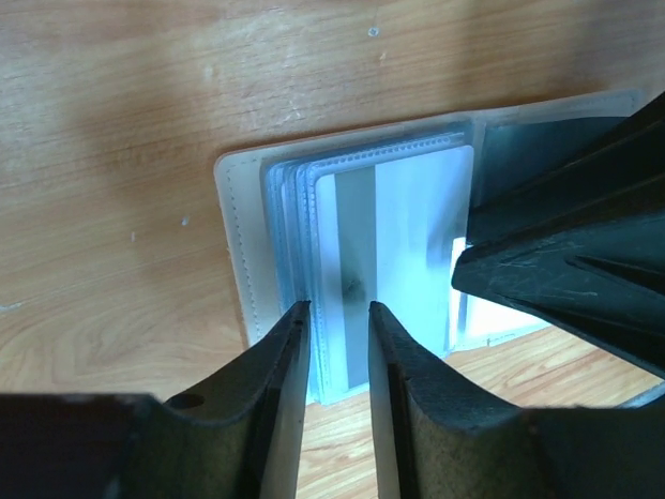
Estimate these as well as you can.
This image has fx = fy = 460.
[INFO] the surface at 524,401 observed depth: 0.252 metres
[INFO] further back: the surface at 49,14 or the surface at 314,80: the surface at 314,80
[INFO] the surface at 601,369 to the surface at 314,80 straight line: 0.250 metres
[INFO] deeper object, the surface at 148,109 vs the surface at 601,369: the surface at 601,369
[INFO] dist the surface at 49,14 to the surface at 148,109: 0.027 metres
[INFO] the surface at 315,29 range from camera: 0.125 metres
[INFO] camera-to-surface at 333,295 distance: 0.153 metres
